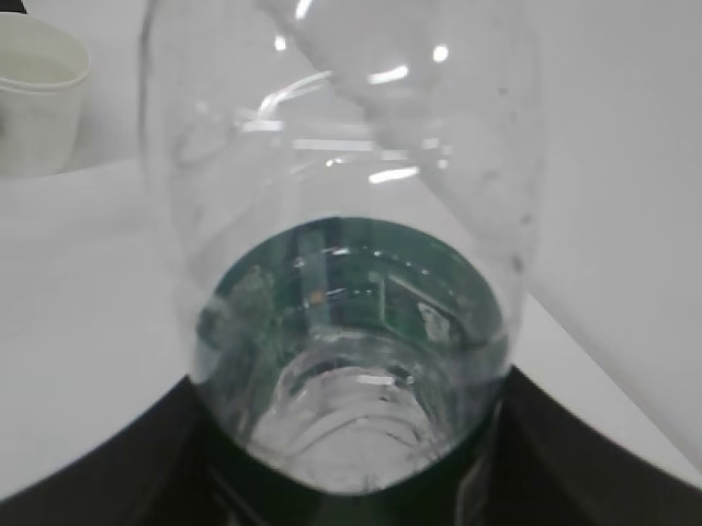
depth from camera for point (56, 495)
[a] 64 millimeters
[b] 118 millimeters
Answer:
[a] 64 millimeters
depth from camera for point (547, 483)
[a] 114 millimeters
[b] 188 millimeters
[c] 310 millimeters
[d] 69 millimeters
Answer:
[d] 69 millimeters
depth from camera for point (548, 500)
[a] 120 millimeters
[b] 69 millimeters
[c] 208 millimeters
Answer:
[b] 69 millimeters
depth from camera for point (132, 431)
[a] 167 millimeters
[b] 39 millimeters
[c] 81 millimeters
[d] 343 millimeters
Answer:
[c] 81 millimeters
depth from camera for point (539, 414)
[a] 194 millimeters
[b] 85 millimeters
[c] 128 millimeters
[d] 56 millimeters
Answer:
[b] 85 millimeters
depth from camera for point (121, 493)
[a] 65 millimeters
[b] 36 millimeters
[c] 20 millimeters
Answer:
[a] 65 millimeters
